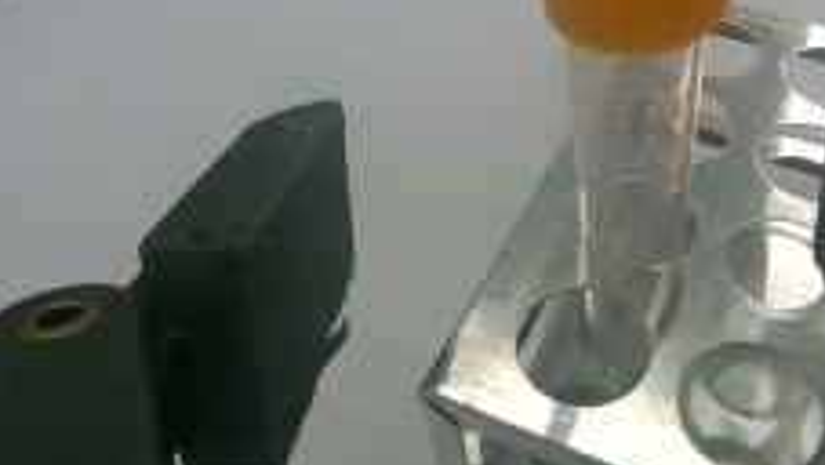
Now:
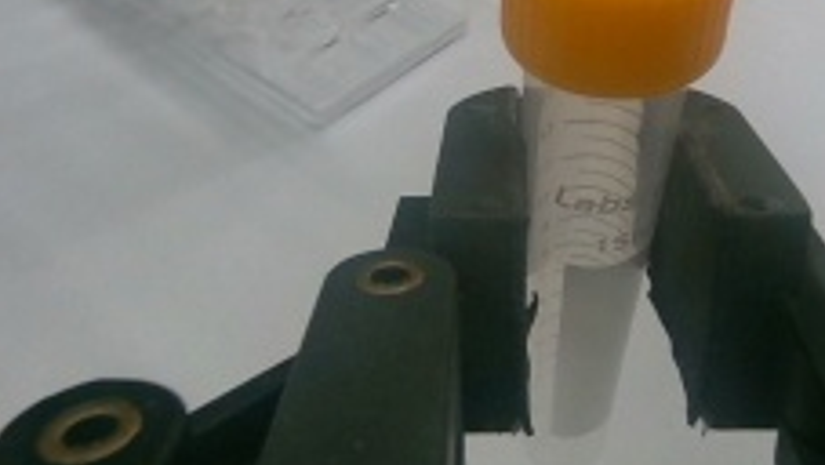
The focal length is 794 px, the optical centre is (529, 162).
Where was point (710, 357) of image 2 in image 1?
on the gripper
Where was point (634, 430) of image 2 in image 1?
hidden
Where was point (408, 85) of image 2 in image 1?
out of view
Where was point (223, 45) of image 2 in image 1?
out of view
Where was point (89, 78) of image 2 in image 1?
out of view
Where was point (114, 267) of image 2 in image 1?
out of view
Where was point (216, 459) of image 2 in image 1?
on the gripper
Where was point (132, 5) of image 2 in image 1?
out of view
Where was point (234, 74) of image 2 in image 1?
out of view
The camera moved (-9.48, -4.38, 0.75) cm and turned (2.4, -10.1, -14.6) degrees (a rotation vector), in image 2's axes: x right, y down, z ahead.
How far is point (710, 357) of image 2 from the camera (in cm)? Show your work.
Match in image 1: it moves with the camera, so can't triangulate
Depth by eye ≈ 8.0 cm
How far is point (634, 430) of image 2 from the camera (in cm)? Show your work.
Match in image 1: hidden, so can't triangulate
Depth by eye ≈ 20.5 cm
